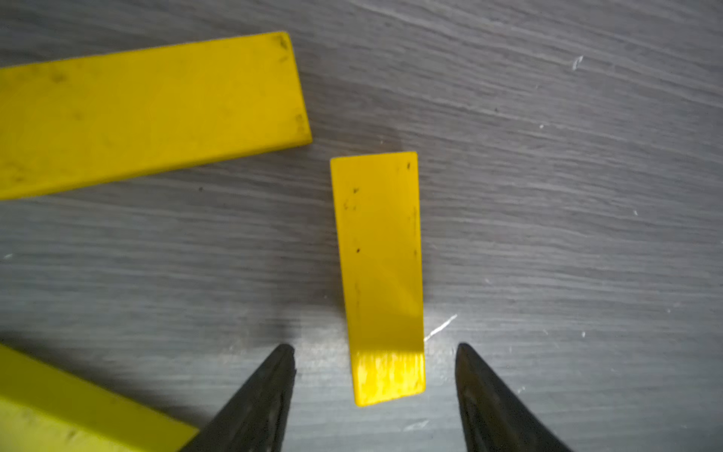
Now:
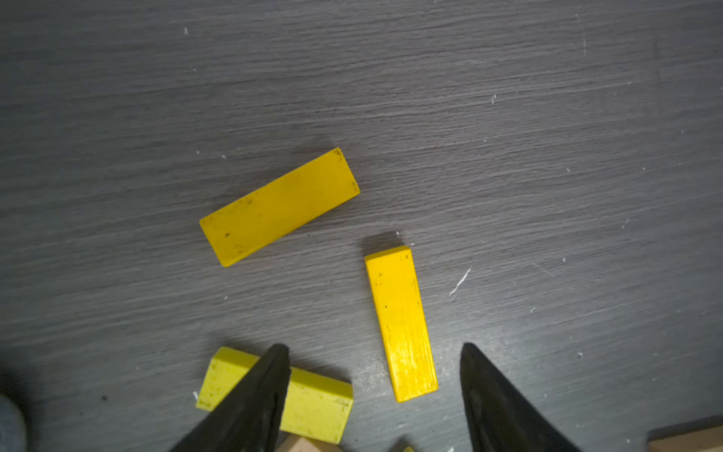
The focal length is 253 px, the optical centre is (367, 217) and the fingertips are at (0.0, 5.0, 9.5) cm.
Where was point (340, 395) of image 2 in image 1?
out of view
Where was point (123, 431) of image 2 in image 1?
out of view
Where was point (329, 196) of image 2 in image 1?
[245, 128]
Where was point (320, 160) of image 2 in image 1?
[240, 45]
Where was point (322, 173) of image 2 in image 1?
[239, 73]
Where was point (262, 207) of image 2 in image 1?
[87, 99]
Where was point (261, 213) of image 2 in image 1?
[84, 112]
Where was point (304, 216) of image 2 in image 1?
[183, 150]
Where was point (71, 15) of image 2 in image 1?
out of view
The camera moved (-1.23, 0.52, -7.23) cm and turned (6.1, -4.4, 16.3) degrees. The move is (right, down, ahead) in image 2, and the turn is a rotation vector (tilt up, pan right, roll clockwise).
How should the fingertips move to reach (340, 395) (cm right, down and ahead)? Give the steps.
Match in image 1: out of view, so can't triangulate
Depth by eye ≈ 15.7 cm
Right of the camera ≈ -1.7 cm
Down from the camera ≈ 10.4 cm
Offset = (right, down, depth) − fingertips = (-1.7, 10.4, 15.7) − (0.0, 5.0, 9.5) = (-1.7, 5.4, 6.2) cm
Would the fingertips close on that exact spot? no
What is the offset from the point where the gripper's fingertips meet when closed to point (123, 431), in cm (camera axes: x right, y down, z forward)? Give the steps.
Match in image 1: out of view, so can't triangulate
Depth by eye ≈ 15.5 cm
Right of the camera ≈ -15.0 cm
Down from the camera ≈ 12.3 cm
Offset = (right, down, depth) − fingertips = (-15.0, 12.3, 15.5) − (0.0, 5.0, 9.5) = (-15.0, 7.3, 6.0) cm
Would the fingertips close on that exact spot? no
